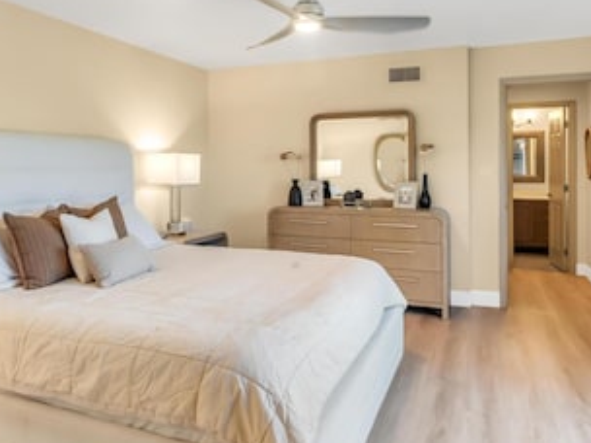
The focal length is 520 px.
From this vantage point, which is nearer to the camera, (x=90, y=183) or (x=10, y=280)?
(x=10, y=280)

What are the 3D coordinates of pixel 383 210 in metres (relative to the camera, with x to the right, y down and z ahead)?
(0.77, -0.12, 4.75)

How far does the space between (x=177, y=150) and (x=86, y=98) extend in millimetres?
1297

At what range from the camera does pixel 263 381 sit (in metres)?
1.63

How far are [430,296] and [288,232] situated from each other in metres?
1.38

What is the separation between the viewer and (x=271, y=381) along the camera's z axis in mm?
1639

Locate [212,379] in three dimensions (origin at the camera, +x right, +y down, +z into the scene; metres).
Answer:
(-0.27, 0.49, 1.65)

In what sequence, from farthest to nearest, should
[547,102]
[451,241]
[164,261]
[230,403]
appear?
[547,102] > [451,241] > [164,261] > [230,403]

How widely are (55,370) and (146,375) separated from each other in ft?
1.33

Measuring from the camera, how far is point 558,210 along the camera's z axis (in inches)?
272

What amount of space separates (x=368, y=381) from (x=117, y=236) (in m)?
1.62

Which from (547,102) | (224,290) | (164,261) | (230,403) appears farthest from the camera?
(547,102)

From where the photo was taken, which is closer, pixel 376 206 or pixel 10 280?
pixel 10 280

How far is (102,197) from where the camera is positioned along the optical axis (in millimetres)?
3755

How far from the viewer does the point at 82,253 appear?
2568mm

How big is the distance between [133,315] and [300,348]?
0.67 meters

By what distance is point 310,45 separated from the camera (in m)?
4.54

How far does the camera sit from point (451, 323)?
4517mm

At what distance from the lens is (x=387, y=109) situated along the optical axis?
4948 mm

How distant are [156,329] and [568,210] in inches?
241

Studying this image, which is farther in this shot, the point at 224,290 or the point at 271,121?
the point at 271,121

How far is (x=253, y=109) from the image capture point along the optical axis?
538cm

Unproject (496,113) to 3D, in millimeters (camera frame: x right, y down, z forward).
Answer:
(1794, -1000, 4794)
